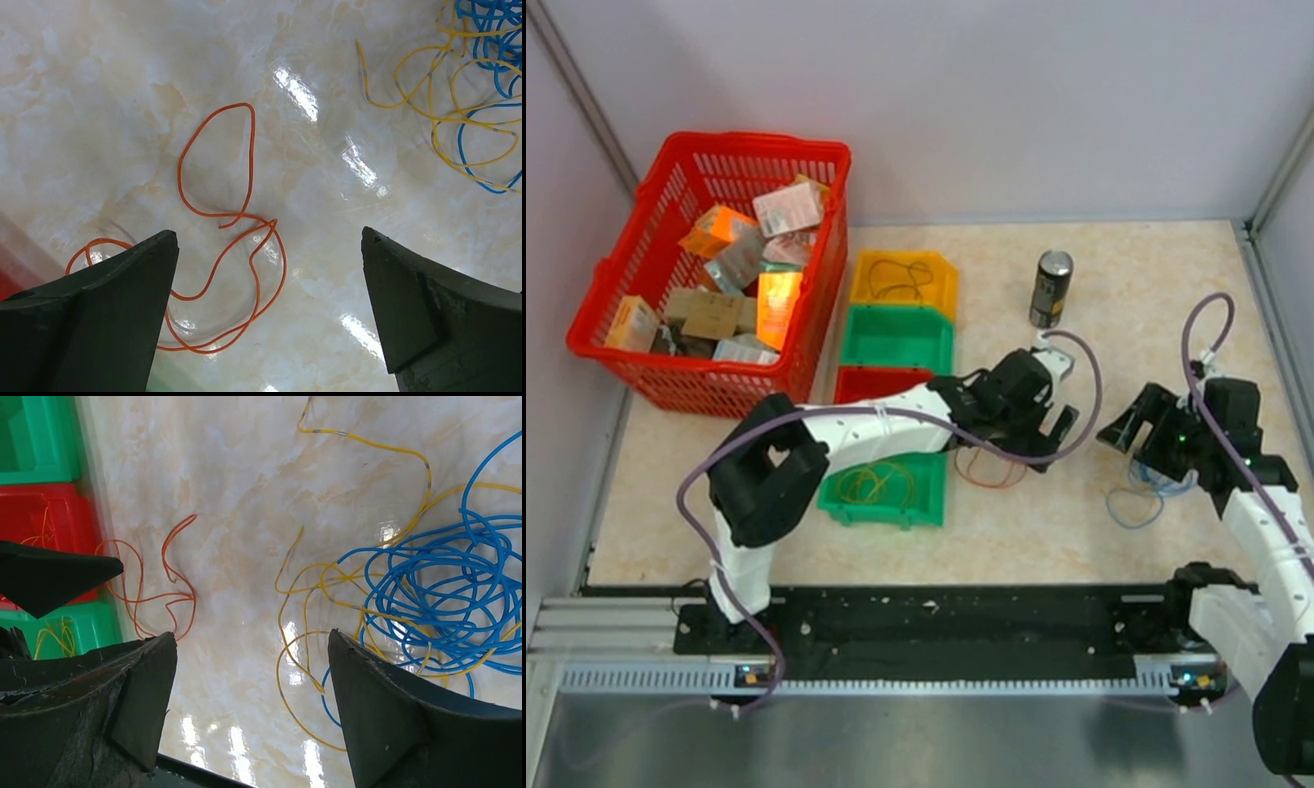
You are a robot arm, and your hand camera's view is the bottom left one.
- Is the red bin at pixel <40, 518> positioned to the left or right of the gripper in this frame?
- Left, judging by the image.
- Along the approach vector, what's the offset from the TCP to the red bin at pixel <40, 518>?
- Approx. 25.6 cm.
